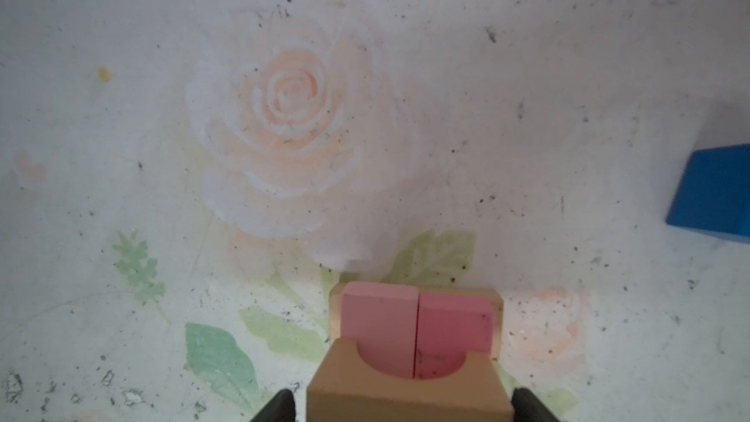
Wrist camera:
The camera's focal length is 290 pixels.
**Question:** Gripper-frame vertical error to the small blue block, in mm?
**Answer:** It's 55 millimetres up.

**Question:** How far away from the viewer does the small blue block sit, in mm?
**Answer:** Approximately 98 millimetres.

**Question:** Measure the sideways offset of the small blue block from the jaws. I need it in mm.
**Answer:** Probably 117 millimetres right.

